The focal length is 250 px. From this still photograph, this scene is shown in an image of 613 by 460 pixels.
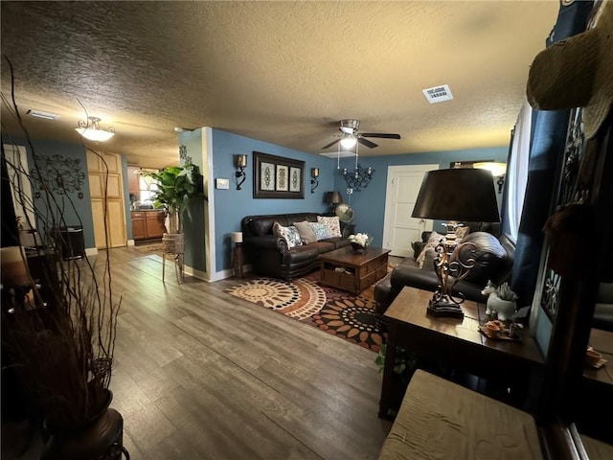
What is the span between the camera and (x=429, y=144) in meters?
4.24

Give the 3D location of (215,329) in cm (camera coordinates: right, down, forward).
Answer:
(-88, 96, 241)

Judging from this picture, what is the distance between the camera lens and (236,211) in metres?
4.04

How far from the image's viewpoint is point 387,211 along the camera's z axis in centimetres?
565

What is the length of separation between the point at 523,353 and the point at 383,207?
4.85 meters

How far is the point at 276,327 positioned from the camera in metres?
2.45

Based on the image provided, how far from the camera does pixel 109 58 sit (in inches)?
67.4

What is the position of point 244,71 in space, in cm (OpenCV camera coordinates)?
(-47, -120, 188)

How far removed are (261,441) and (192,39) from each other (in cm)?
235

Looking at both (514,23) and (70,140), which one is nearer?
(514,23)

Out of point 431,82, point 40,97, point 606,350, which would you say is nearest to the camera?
point 606,350

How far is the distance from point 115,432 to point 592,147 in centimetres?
197

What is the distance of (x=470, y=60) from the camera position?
5.52 feet

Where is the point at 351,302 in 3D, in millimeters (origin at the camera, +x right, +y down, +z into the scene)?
(560, 890, 3062)

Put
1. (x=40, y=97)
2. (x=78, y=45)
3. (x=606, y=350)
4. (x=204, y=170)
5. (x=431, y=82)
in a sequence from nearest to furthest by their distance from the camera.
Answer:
(x=606, y=350)
(x=78, y=45)
(x=431, y=82)
(x=40, y=97)
(x=204, y=170)

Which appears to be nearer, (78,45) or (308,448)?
(308,448)

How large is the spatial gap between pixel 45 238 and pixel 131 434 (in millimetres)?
1187

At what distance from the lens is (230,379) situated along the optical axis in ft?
5.85

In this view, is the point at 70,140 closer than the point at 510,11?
No

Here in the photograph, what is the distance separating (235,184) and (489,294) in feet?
11.6

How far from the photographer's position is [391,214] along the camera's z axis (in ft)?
18.4

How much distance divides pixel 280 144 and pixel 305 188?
128cm

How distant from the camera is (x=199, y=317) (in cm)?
263
